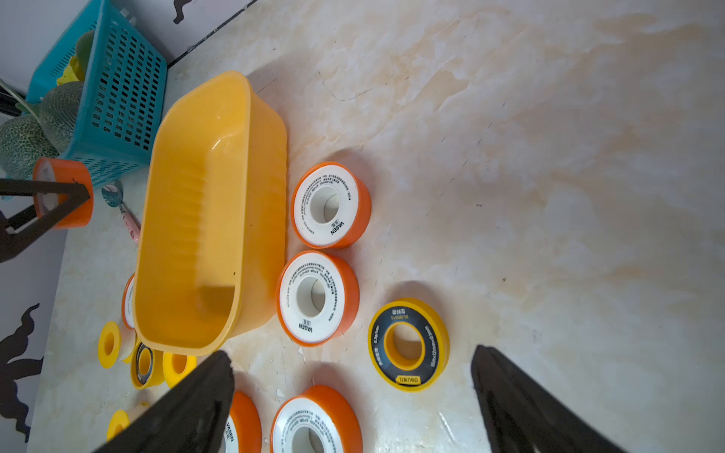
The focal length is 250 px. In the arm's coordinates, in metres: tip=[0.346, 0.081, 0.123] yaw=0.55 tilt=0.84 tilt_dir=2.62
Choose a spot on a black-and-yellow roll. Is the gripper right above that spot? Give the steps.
Black-and-yellow roll: at (435, 340)
Spot straight below the gripper: (420, 330)
Error right in the picture ≈ 0.009 m
Error up in the picture ≈ -0.006 m
Picture right, in the arm's axes = (cos(yaw), sin(yaw)) = (cos(0.55), sin(0.55)) = (0.853, 0.523)
Picture up, in the arm's axes = (-sin(yaw), cos(yaw)) = (-0.523, 0.853)
Move = error right × picture right + error up × picture up = 0.009 × (0.853, 0.523) + (-0.006) × (-0.523, 0.853) = (0.011, 0.000) m
New position = tip + move = (0.346, 0.081) + (0.011, 0.000) = (0.357, 0.081) m
Distance to move = √(0.011² + 0.000²) = 0.011 m
Lined up (within 0.02 m)? 0.011 < 0.02, so yes
